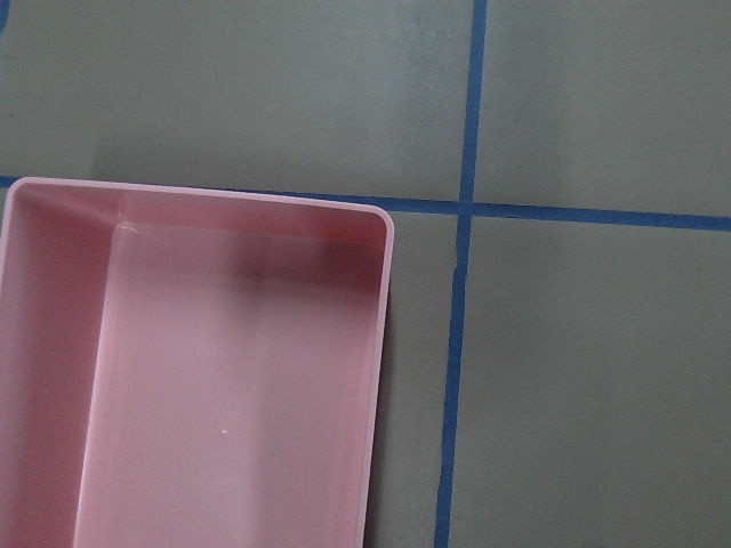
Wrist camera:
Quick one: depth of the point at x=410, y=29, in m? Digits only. 0.419
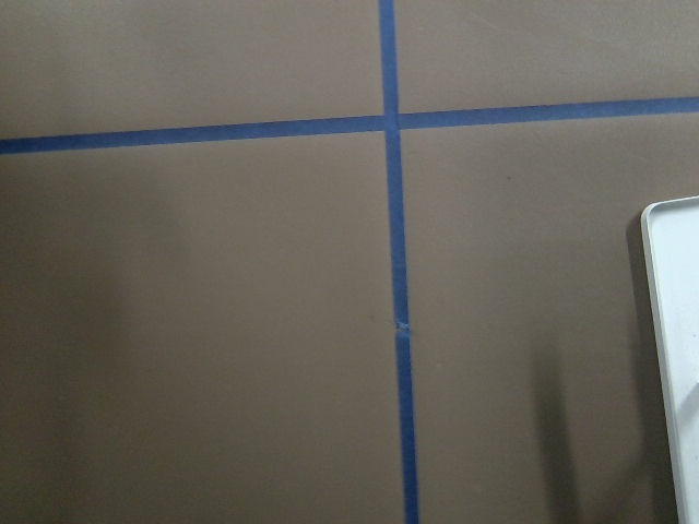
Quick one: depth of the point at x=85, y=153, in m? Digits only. 0.338
